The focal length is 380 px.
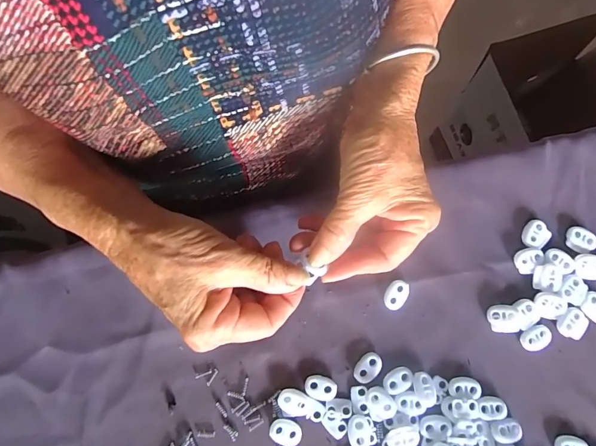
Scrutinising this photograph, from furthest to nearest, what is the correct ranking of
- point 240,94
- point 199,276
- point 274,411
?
1. point 274,411
2. point 240,94
3. point 199,276

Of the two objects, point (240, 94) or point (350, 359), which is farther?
point (350, 359)

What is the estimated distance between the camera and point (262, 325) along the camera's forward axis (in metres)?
0.227

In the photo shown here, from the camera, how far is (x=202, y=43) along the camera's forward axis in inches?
7.86

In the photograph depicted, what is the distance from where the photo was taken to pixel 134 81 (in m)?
0.201

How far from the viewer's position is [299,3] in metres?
0.185

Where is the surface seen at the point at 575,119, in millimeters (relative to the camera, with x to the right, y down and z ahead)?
(458, -170, 611)

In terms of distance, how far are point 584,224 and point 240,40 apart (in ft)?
0.948

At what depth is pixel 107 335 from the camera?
0.923ft

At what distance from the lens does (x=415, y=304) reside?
28.1cm

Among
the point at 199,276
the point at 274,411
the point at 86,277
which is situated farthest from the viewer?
the point at 86,277

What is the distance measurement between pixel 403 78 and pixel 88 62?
0.568 ft

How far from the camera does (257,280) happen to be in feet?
0.735

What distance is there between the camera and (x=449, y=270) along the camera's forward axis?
28.6cm

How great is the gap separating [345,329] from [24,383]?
9.14 inches

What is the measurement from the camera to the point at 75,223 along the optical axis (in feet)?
0.719

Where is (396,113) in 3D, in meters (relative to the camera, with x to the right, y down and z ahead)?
(0.061, -0.068, 0.232)

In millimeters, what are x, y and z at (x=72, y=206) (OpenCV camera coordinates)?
(-128, -9, 220)

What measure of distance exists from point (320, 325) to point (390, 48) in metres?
0.199

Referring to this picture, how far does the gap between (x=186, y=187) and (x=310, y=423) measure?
0.671 ft

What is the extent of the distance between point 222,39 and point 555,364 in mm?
310

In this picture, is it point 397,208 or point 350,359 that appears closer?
point 397,208

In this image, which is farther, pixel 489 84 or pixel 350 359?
pixel 489 84
